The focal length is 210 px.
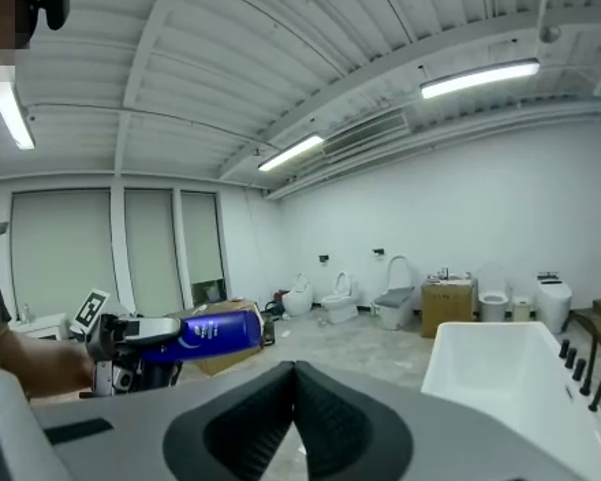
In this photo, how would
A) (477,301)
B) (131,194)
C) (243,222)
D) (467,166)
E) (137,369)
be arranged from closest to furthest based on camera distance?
1. (137,369)
2. (477,301)
3. (467,166)
4. (131,194)
5. (243,222)

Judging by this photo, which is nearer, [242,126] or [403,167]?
[242,126]

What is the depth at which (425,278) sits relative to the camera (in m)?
2.902

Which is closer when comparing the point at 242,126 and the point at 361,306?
the point at 242,126

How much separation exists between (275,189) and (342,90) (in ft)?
9.188

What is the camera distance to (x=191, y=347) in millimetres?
194

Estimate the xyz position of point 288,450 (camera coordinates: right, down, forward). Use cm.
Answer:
(-5.3, 121.7, 85.3)

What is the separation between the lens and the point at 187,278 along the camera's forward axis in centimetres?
316.1

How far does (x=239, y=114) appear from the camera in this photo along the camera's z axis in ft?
7.457

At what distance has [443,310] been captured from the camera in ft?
6.666

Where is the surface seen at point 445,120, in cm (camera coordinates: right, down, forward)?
(222.4, -187.0, 262.5)

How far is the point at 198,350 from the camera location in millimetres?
193

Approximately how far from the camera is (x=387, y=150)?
2.867m

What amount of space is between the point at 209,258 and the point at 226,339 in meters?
3.779

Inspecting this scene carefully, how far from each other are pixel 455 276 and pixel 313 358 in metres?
2.124

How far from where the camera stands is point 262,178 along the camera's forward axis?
4.221 metres

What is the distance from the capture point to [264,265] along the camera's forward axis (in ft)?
14.329

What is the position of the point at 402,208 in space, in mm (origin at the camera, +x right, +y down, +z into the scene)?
(1625, -532, 3141)

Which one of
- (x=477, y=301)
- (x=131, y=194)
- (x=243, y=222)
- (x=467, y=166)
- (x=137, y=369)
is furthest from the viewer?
(x=243, y=222)

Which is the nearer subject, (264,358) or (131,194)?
(264,358)

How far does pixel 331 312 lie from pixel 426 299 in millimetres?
1538

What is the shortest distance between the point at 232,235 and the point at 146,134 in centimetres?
233.0

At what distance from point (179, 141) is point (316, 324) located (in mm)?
3495
